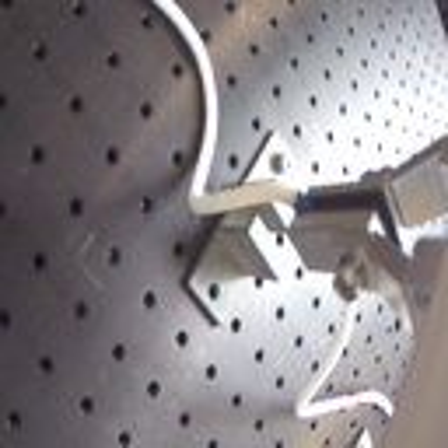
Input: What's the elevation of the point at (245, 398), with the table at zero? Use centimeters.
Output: 0.0cm.
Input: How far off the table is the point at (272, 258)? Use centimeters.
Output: 2.9cm.
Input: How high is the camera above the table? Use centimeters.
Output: 16.2cm.
